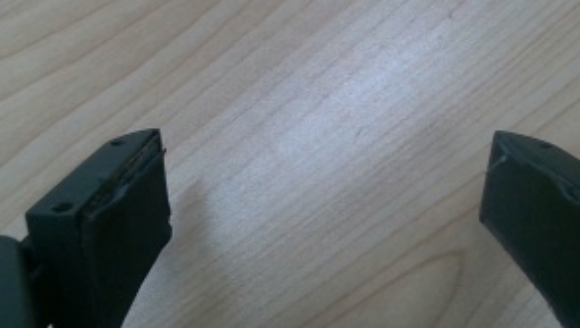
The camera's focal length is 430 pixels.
From this vantage point, how far off is pixel 26,109? (Unit: millimeters)
126
Tell me how far it is between pixel 26,109 and pixel 76,157. (Unit: millimeters)
22
Give the depth of pixel 396,40 relative to the camera. (Unit: millimeters)
131
How much distance separates the camera from pixel 216,263? (Unit: millimeters)
113
how far away is pixel 321,38 from the camera in this shot
(Unit: millimeters)
131
Estimate how far from the lens pixel 230,78 is. (Unit: millimeters)
128
Range to pixel 76,157? (Unit: millimeters)
122
What's the z-distance of pixel 254,48 from the camera? (Unit: millimeters)
131
